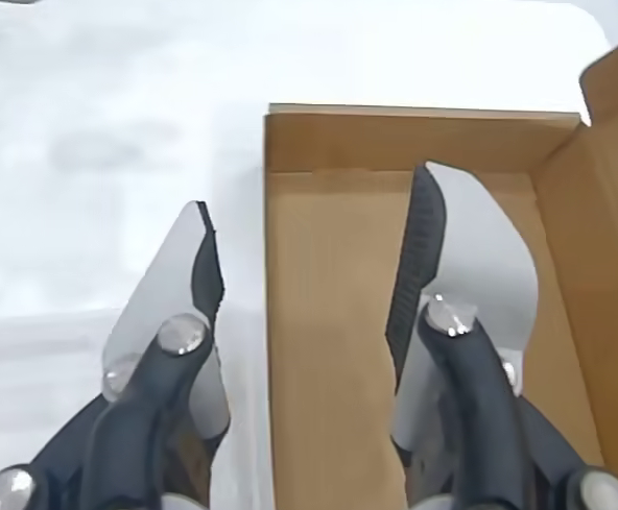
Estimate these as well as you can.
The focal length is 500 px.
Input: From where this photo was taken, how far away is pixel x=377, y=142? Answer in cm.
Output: about 32.5 cm
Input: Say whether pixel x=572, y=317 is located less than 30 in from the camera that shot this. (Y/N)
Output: Y
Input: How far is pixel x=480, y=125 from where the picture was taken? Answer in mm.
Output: about 311 mm
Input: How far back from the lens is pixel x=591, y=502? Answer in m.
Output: about 0.070 m
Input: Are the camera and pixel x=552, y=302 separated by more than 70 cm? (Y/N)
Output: N
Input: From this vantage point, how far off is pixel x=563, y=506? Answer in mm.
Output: about 72 mm
